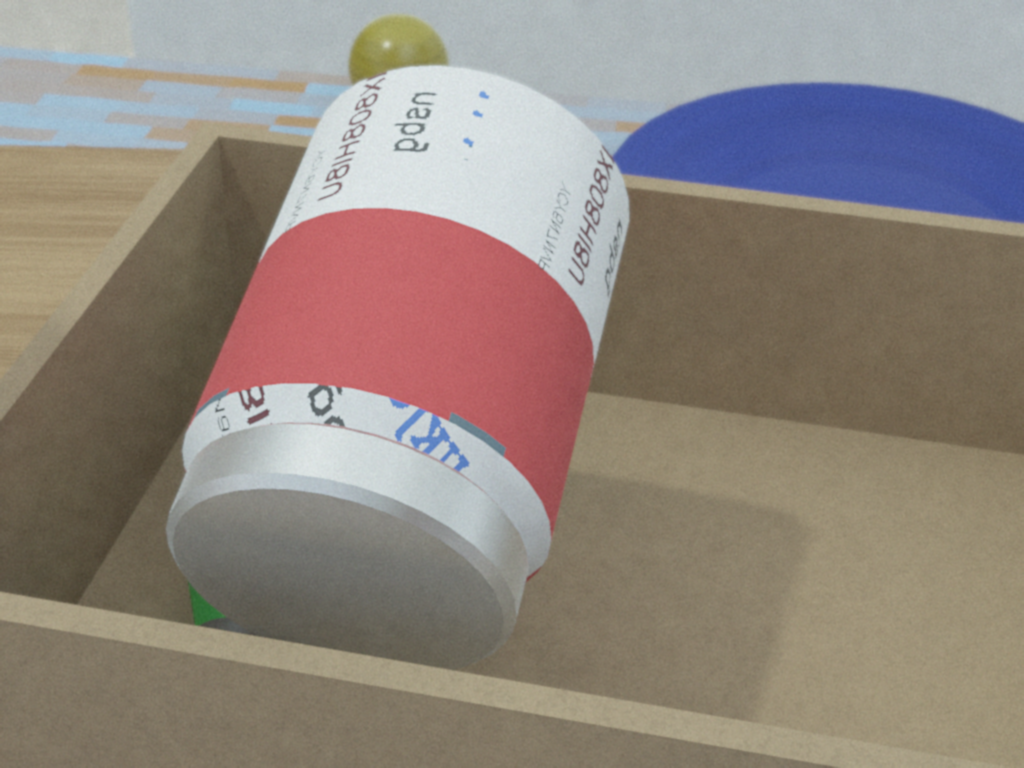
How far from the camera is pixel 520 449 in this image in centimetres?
30.2

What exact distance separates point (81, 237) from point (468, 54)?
0.409 meters

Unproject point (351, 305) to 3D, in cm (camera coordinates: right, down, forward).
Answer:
(-3.0, -1.5, 30.4)

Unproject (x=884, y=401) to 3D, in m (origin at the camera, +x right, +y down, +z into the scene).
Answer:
(0.108, 0.005, 0.466)

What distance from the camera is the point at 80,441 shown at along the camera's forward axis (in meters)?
0.396

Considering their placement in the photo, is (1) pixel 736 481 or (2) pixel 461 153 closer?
(2) pixel 461 153

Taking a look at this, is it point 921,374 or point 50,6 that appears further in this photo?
point 50,6

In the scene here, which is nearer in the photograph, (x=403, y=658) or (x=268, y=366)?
(x=268, y=366)

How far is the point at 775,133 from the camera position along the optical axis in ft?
1.995

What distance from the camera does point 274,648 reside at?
11.78 inches

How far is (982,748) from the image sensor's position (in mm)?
377

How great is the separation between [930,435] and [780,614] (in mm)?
91

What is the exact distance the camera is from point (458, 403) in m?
0.295

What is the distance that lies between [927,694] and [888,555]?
50mm

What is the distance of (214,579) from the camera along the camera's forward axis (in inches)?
12.49

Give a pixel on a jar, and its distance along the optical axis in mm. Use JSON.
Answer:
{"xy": [406, 373], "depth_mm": 294}

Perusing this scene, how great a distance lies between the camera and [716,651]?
1.314ft

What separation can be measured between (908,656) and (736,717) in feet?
0.164
